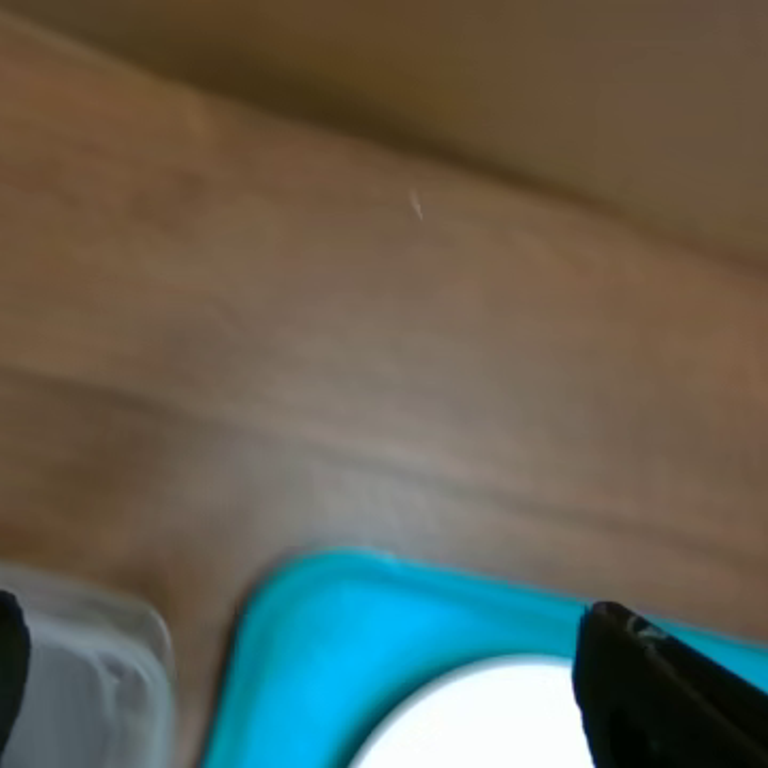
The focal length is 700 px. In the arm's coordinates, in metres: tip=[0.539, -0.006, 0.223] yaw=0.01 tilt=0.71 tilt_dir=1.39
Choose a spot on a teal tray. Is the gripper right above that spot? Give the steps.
Teal tray: at (361, 621)
Going straight down, the gripper lands at: (220, 578)
Offset right in the picture: about 0.064 m
Offset up in the picture: about -0.019 m
Picture right, in the arm's axes = (cos(yaw), sin(yaw)) = (cos(0.01), sin(0.01)) = (1.000, 0.010)
Picture up, in the arm's axes = (-sin(yaw), cos(yaw)) = (-0.010, 1.000)
Move = offset right * picture right + offset up * picture up = 0.064 * (1.000, 0.010) + (-0.019) * (-0.010, 1.000) = (0.064, -0.018) m
New position = tip + move = (0.539, -0.006) + (0.064, -0.018) = (0.603, -0.024) m
Length of the move = sqrt(0.064^2 + (-0.018)^2) = 0.066 m
Lined up (within 0.02 m)? 0.066 >= 0.02, so no
